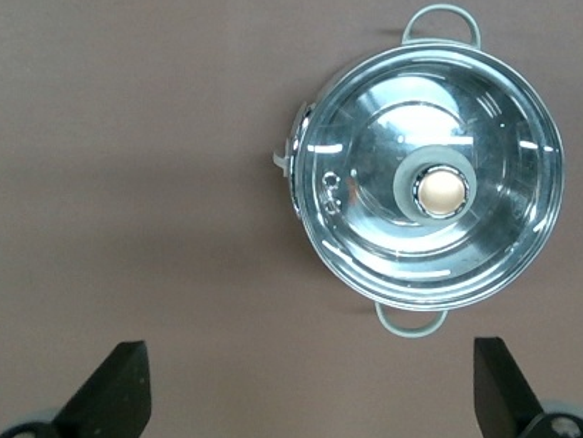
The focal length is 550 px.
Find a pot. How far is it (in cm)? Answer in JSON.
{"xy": [429, 186], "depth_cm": 44.8}
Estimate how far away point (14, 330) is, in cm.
62.0
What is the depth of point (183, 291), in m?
0.620
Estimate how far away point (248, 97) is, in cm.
60.2
